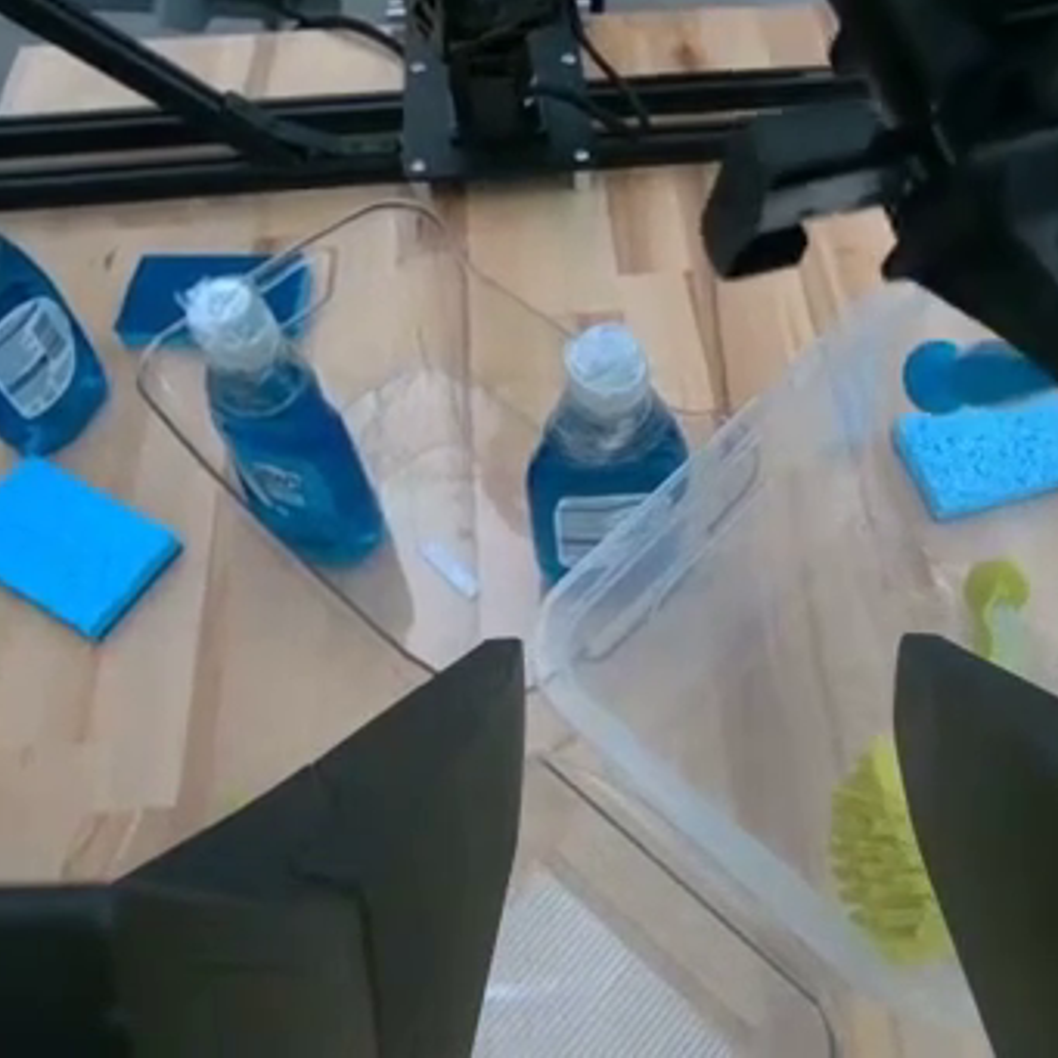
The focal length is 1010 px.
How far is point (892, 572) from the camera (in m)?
0.519
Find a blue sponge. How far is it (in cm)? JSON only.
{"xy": [79, 550], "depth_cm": 50.8}
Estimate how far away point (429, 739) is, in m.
0.079
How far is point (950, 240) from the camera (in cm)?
27.3
